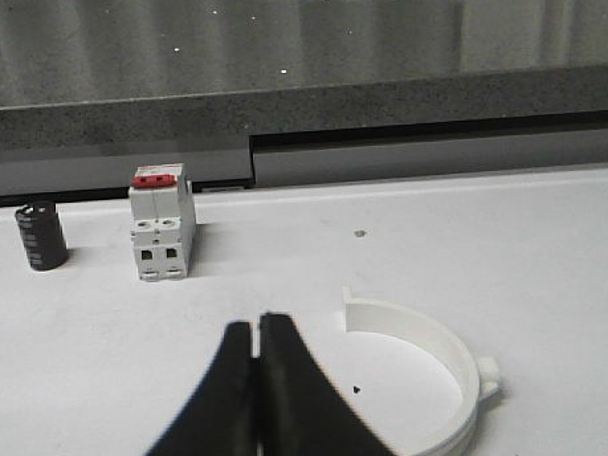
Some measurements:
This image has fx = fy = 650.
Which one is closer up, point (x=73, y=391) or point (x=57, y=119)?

point (x=73, y=391)

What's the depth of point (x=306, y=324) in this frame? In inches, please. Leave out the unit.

16.6

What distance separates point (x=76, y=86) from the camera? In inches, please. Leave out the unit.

22.3

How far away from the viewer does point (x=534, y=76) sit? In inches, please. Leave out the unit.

20.9

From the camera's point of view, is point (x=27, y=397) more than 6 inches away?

Yes.

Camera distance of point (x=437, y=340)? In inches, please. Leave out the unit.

15.1

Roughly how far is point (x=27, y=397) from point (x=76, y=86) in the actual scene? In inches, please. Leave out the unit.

11.7

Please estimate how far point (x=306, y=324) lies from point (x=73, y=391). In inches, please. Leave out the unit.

5.7

